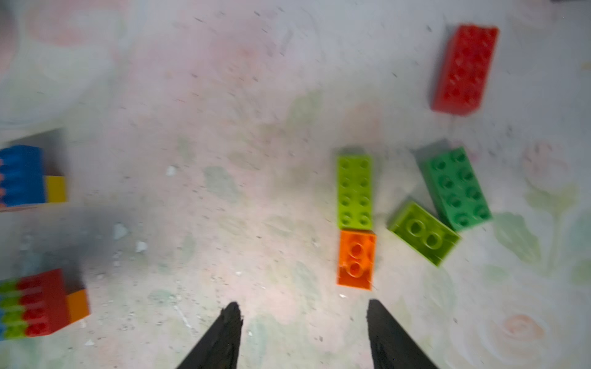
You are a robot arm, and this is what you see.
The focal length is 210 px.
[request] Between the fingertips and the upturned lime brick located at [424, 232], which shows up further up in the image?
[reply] the upturned lime brick located at [424, 232]
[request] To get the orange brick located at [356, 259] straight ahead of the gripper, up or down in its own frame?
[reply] down
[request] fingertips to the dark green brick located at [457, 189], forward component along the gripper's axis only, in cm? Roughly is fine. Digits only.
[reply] 10
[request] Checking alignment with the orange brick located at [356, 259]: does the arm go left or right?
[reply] right
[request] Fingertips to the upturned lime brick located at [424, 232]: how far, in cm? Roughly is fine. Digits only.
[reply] 14
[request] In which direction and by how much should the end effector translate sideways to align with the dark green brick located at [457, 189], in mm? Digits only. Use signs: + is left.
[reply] -134
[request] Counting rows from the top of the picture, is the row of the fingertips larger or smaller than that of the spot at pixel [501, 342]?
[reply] smaller
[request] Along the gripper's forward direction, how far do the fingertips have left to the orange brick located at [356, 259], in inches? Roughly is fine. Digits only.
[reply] 3
